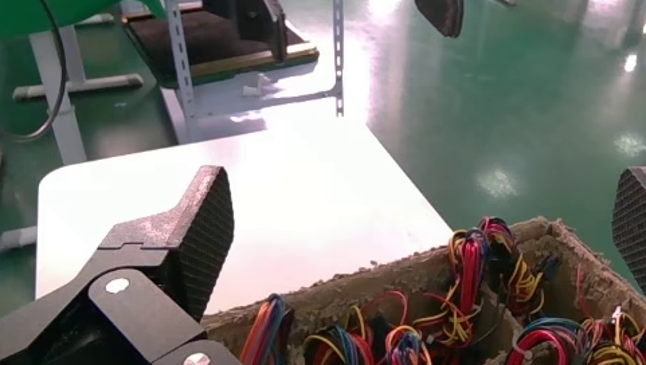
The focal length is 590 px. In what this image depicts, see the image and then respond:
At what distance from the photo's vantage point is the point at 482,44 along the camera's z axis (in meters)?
3.100

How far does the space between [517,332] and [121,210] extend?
27.06 inches

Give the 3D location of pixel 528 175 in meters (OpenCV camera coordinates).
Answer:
(0.781, -0.028, 2.163)

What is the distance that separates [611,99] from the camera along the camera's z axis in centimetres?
258.0

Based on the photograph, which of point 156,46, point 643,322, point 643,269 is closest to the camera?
point 643,269

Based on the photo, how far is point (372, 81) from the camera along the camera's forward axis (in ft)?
9.302

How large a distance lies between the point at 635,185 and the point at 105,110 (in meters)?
2.496

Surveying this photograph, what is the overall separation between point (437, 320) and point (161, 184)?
0.658 metres

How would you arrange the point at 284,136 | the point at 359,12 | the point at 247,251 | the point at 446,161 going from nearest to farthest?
the point at 247,251, the point at 284,136, the point at 446,161, the point at 359,12

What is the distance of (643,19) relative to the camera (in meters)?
3.306

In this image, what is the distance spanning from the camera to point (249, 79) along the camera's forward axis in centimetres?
184.4

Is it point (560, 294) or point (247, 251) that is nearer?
point (560, 294)

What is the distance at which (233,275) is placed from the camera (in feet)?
2.768

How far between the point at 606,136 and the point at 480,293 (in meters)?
2.180

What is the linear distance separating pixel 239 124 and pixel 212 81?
0.553 ft

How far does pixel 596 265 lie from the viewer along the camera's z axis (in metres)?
0.468

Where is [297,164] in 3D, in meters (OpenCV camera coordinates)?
(-0.043, -0.033, 1.051)

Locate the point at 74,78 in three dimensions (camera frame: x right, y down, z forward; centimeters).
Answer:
(-102.9, -43.8, 253.2)

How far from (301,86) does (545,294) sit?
147.7cm

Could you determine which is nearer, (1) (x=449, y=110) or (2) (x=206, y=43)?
(2) (x=206, y=43)

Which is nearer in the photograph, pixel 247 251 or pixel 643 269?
pixel 643 269

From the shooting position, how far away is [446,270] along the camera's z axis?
47.0cm

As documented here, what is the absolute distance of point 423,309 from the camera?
47.0 centimetres
